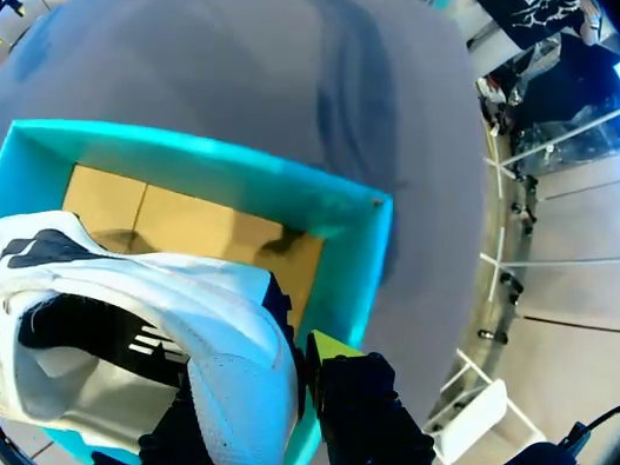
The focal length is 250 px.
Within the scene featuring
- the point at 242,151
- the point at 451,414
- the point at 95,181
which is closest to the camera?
the point at 242,151

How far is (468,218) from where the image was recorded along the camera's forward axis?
0.306m

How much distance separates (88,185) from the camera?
22.3 cm

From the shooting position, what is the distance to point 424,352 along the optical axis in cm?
27.5

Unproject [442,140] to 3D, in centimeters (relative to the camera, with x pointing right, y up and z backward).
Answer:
(19.9, 13.5, -31.4)

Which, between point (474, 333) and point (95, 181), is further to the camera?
point (474, 333)

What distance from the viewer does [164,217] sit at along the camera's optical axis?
23.8 centimetres

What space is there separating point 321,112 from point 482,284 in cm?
141.8

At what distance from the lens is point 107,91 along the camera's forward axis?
24.3 cm

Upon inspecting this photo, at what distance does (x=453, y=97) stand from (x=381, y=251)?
385 millimetres

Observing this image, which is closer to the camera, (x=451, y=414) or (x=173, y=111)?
(x=173, y=111)

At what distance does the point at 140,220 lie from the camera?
233 millimetres

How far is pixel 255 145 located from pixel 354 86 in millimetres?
165

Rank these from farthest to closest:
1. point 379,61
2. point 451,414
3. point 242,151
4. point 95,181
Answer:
point 451,414, point 379,61, point 95,181, point 242,151

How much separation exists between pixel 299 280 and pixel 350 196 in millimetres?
146

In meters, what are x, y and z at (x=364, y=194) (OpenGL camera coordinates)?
(0.029, 0.020, -0.130)

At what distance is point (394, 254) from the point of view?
27.9cm

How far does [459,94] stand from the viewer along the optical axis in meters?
0.339

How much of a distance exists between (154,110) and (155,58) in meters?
0.116

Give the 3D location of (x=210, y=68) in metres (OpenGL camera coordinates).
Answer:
(-0.133, 0.229, -0.271)

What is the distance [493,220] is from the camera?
1.235m

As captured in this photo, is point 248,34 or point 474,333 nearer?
point 248,34

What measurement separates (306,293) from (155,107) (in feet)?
1.000
